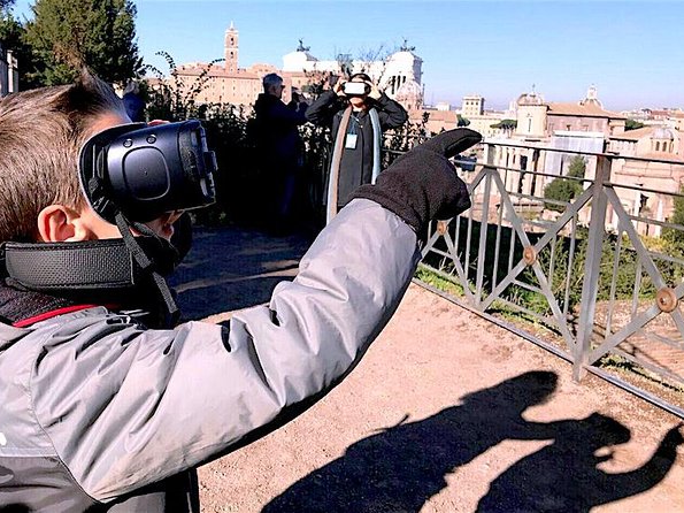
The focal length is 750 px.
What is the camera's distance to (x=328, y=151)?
846cm

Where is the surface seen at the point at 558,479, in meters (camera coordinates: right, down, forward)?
(1.09, 1.12, 3.82)

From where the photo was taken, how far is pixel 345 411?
14.7 ft

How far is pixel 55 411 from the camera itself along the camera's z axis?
1053 millimetres

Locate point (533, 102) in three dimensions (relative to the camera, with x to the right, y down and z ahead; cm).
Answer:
(1882, -1505, 7408)

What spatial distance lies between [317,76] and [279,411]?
394 inches

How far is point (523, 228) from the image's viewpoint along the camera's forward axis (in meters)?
5.89

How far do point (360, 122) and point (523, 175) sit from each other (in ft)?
5.83

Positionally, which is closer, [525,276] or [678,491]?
[678,491]

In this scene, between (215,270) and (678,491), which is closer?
(678,491)

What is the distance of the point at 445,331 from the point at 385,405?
5.19 feet

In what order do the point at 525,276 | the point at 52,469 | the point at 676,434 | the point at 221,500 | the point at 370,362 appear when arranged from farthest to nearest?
the point at 525,276 > the point at 370,362 > the point at 676,434 > the point at 221,500 > the point at 52,469

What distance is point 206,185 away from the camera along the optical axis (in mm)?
1202

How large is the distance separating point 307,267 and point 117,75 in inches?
1195

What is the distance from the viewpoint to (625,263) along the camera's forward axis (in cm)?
778

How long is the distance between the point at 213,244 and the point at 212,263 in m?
1.08

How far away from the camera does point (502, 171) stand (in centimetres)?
627

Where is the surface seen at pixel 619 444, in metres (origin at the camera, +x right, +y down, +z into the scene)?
(1.53, 1.04, 4.19)

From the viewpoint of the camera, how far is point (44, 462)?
1095 millimetres

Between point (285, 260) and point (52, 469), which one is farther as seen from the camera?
point (285, 260)

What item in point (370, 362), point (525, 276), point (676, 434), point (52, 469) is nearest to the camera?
point (52, 469)

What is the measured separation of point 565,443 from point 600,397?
2.20 feet

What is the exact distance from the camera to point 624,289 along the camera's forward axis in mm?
8178
